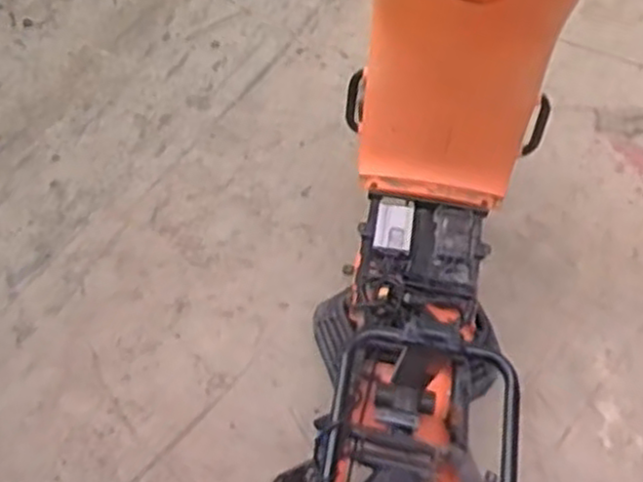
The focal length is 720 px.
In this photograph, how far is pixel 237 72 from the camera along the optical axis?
6.112 ft

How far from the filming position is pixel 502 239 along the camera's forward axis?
66.18 inches

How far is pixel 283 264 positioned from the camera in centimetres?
163.0

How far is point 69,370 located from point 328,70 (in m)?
0.965

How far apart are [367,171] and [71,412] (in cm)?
73.1

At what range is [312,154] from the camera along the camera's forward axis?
1.755 m

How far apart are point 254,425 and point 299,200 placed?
526mm

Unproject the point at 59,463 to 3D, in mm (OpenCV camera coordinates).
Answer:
(-480, 403, 1353)

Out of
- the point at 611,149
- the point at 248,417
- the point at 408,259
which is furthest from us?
the point at 611,149

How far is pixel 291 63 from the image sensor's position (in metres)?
1.886

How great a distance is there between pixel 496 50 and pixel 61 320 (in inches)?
39.46

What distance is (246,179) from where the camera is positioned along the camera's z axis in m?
1.718

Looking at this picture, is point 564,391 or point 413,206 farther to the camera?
point 564,391

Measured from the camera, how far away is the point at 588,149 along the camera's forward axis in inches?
71.91

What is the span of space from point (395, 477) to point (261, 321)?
19.70 inches

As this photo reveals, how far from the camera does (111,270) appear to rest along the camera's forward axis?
1549 millimetres

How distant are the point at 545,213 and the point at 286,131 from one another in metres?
0.646

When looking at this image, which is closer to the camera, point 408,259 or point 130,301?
point 408,259

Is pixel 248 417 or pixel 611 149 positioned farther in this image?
pixel 611 149

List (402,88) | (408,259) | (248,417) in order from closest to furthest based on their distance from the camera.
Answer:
(402,88) < (408,259) < (248,417)

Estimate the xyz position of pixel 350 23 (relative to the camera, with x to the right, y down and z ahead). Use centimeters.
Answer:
(8.1, -60.4, 196.6)

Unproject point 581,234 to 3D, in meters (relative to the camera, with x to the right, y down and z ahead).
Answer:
(0.589, -0.019, 1.685)

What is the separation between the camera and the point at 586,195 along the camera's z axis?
174.7cm
